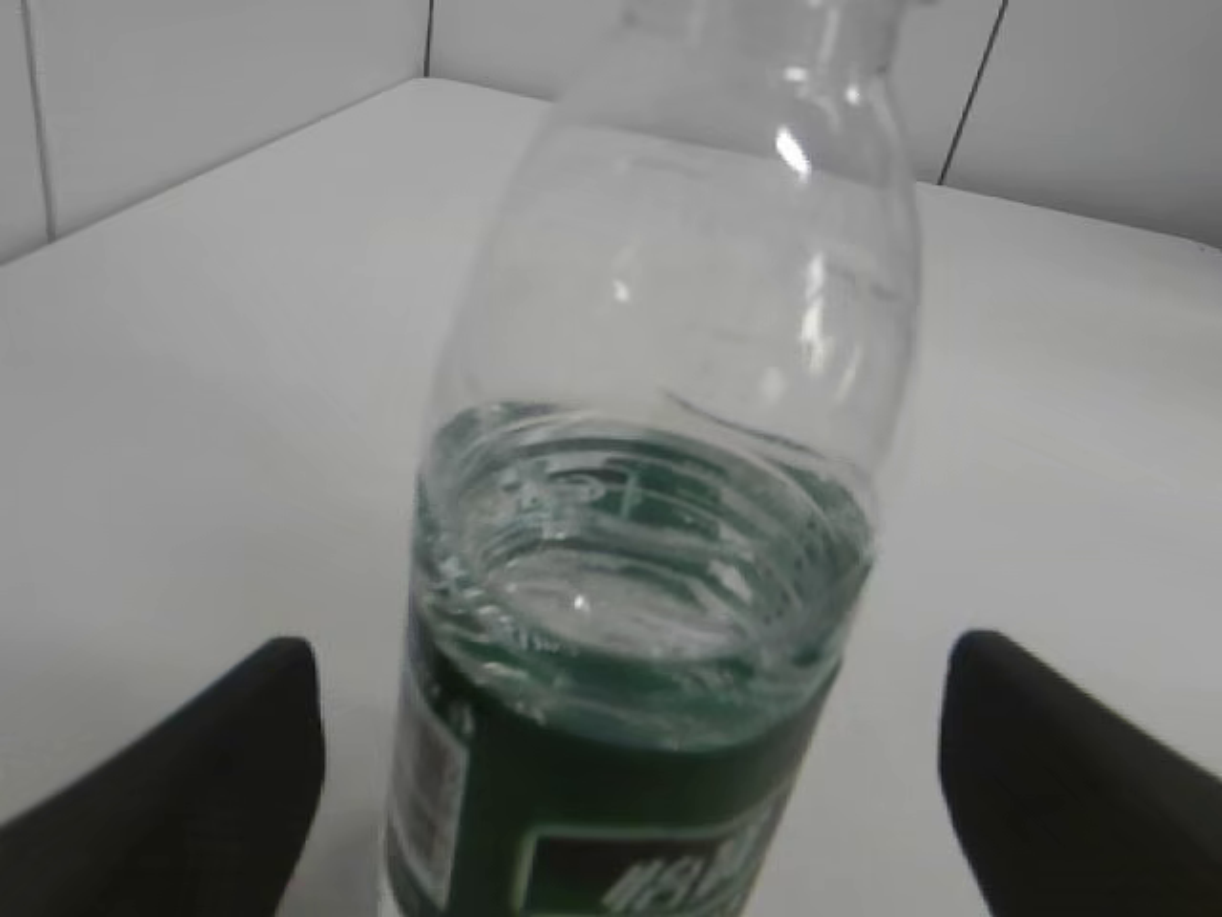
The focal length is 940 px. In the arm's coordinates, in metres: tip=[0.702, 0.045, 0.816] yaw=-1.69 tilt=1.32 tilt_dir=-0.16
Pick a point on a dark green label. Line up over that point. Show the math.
Dark green label: pixel (631, 822)
Where the gripper would land: (632, 704)
Gap right in the image ≈ 0.000 m
Gap up in the image ≈ -0.015 m
Image right, in the arm's axes = (cos(yaw), sin(yaw)) = (cos(-1.69), sin(-1.69)) = (-0.119, -0.993)
Image up, in the arm's axes = (-sin(yaw), cos(yaw)) = (0.993, -0.119)
Move = gap right × image right + gap up × image up = 0.000 × (-0.119, -0.993) + (-0.015) × (0.993, -0.119) = (-0.015, 0.002) m
Target = tip + move = (0.702, 0.045) + (-0.015, 0.002) = (0.687, 0.047) m
Length of the move = √((-0.015)² + 0.002²) = 0.015 m
Lined up before the move (within 0.02 m)? 0.015 < 0.02, so yes
